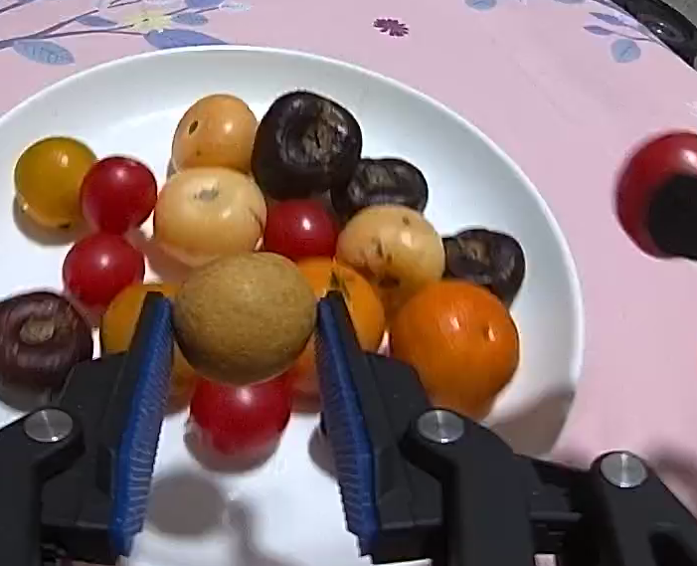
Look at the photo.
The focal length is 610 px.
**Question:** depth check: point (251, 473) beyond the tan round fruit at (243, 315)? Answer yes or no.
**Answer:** Yes.

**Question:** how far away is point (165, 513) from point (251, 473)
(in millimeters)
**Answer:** 31 mm.

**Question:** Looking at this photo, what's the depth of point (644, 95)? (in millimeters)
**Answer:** 417 mm.

